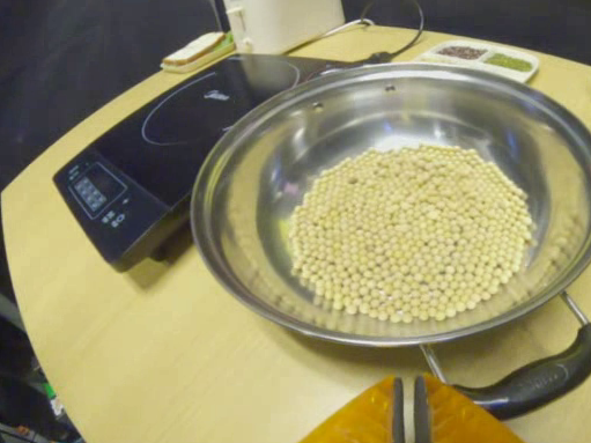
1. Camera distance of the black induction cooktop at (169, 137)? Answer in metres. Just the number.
0.369
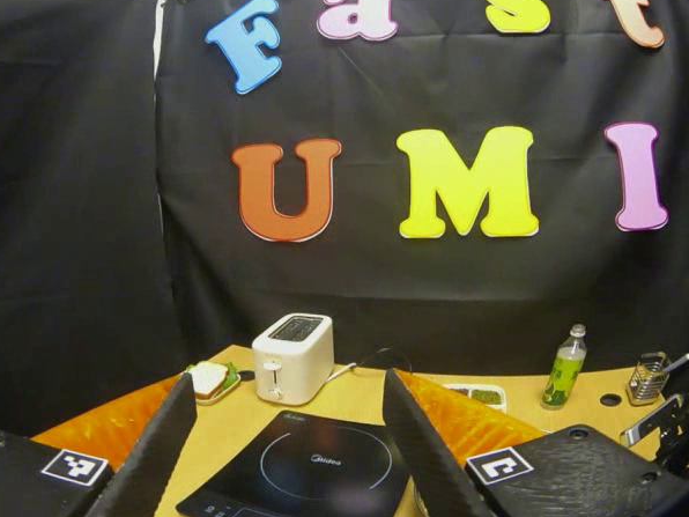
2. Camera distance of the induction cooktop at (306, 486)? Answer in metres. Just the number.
0.419
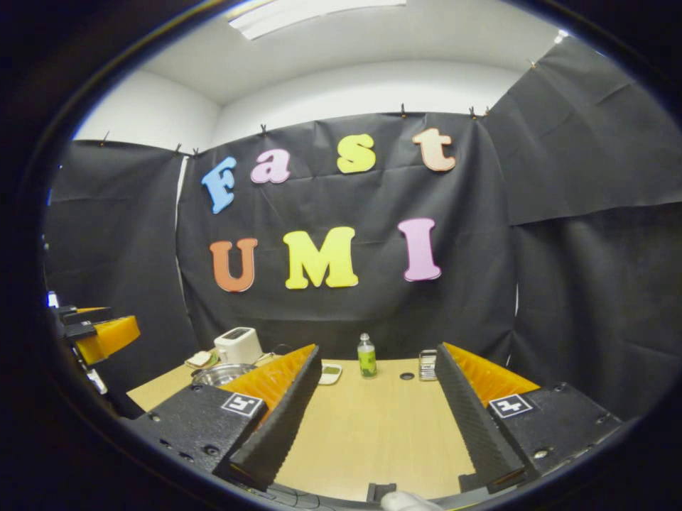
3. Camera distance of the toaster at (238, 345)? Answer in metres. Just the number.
0.789
